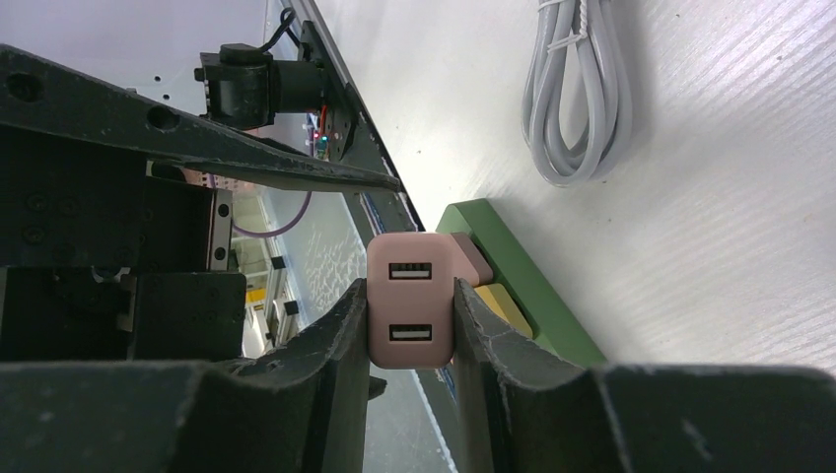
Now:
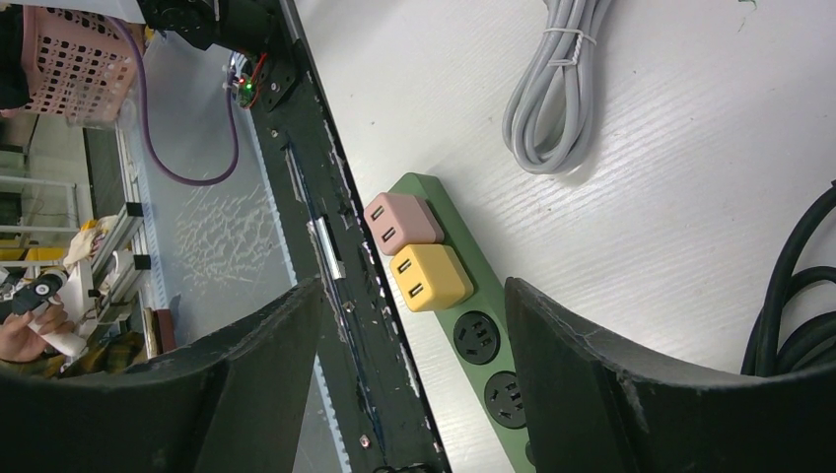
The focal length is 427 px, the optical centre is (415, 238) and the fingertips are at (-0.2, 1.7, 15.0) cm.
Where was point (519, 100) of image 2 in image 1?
[531, 100]
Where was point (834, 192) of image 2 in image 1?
out of view
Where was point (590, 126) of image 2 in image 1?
[629, 108]
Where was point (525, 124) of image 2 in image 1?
[544, 126]
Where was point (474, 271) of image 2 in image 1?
[534, 310]
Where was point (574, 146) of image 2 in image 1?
[613, 138]
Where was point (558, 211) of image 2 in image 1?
[619, 222]
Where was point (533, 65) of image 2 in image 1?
[536, 55]
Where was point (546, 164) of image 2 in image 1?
[577, 172]
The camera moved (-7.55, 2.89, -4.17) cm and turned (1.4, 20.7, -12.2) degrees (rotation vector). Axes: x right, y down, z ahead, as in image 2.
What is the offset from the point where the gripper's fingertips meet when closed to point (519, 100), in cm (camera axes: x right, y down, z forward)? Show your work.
Match in image 1: (531, 100)
Lens distortion: small
Without the rotation = (531, 100) rotated by (-1.4, -20.7, 12.2) degrees = (399, 127)
Parallax in x = 399 - 519 = -120 px
Pixels from centre = 399 - 415 = -16 px
Depth = (focal length * move right - pixels from centre * move ahead) / parallax = (427 * (-7.55) - (-16) * (-4.17)) / (-120) = (-3223.85 - 66.72) / (-120) = -3290.57 / (-120) = 27.4 cm
Right of the camera = (x - centre x) * depth / focal length = (519 - 415) * 27.4 / 427 = 6.7 cm
Down from the camera = (y - centre y) * depth / focal length = (100 - 238) * 27.4 / 427 = -8.9 cm
Offset = (right, down, depth) - fingertips = (6.7, -8.9, 27.4) - (-0.2, 1.7, 15.0) = (6.9, -10.6, 12.4) cm
Would the fingertips close on that exact spot? no
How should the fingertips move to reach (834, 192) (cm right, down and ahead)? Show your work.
Match in image 1: out of view, so can't triangulate
Depth: about 19.0 cm
Right of the camera: about 18.8 cm
Down from the camera: about -2.0 cm
Offset = (right, down, depth) - fingertips = (18.8, -2.0, 19.0) - (-0.2, 1.7, 15.0) = (19.0, -3.7, 4.0) cm
Would the fingertips close on that exact spot? no
